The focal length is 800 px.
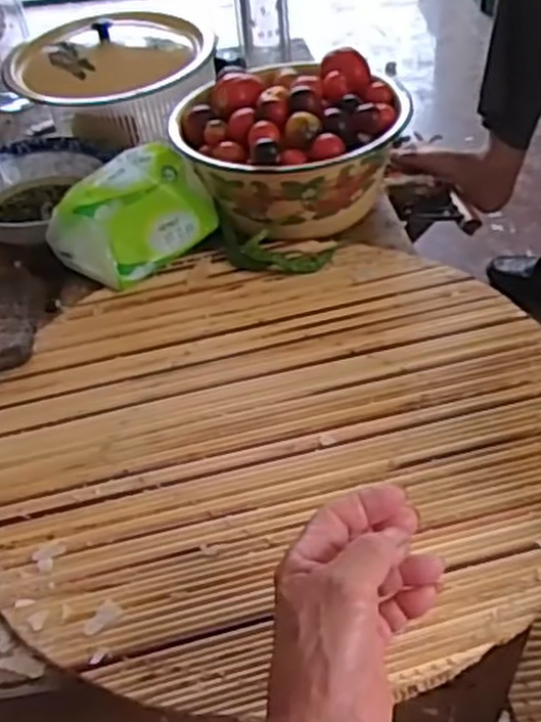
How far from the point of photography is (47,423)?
0.632m

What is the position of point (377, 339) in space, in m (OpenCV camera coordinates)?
(0.089, -0.018, 0.669)

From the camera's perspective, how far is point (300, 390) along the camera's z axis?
0.631 meters

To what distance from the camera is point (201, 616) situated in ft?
1.589

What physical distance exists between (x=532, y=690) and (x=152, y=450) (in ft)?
1.194

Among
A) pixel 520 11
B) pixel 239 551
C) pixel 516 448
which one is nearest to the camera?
pixel 239 551

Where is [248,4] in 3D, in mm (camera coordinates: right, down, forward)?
(-28, -451, 1045)

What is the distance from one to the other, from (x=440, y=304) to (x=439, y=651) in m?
0.331

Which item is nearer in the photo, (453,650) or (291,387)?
(453,650)

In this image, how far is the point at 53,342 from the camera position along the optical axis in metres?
0.707

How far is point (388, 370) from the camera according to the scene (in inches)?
25.14

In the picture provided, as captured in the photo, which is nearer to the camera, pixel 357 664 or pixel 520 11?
pixel 357 664

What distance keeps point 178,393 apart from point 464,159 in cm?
87.7

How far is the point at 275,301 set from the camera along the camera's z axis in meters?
0.725

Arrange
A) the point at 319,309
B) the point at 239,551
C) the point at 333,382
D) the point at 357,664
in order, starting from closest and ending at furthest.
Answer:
1. the point at 357,664
2. the point at 239,551
3. the point at 333,382
4. the point at 319,309

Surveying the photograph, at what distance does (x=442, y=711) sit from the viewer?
63.6 cm

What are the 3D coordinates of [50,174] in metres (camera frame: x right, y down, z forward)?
(-0.255, -0.216, 0.946)

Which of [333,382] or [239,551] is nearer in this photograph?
[239,551]

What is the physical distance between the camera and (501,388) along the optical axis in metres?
0.616

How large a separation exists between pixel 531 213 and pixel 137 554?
59.34 inches

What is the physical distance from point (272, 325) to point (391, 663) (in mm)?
330

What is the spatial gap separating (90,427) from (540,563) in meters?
0.343

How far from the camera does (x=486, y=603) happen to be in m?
0.474
